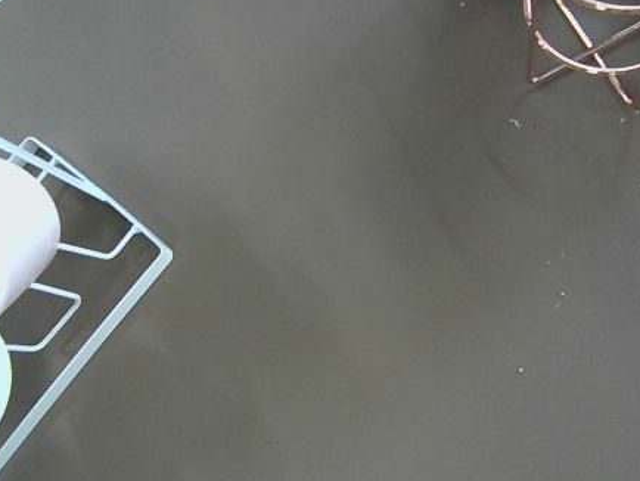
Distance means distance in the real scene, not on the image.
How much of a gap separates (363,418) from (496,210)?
0.142 metres

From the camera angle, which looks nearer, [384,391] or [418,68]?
[384,391]

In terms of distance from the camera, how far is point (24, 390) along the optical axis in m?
0.438

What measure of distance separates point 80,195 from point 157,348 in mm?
117

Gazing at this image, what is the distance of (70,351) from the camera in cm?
43.7

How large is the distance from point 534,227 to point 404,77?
12.4 centimetres

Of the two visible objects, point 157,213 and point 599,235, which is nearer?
point 599,235

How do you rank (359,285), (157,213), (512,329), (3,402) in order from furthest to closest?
(157,213)
(359,285)
(512,329)
(3,402)

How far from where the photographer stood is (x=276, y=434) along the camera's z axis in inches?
15.59

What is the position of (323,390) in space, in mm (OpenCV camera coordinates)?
(2, 87, 395)

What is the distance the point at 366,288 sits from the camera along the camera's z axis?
403 mm

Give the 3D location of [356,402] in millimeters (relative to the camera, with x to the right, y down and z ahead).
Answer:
(21, 92, 389)

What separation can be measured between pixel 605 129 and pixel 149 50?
0.299 metres

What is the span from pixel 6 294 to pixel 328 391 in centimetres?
17.8

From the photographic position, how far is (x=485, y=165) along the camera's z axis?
40.2cm

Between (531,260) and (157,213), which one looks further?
(157,213)

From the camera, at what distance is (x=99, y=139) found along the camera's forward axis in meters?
0.468

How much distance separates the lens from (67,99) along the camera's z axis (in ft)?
1.580

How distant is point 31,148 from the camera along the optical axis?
1.568 feet

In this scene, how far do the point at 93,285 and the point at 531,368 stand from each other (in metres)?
0.273

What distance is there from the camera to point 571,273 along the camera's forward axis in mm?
377

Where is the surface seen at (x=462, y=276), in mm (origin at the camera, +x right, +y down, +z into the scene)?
(82, 21, 391)

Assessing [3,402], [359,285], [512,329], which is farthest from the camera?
[359,285]
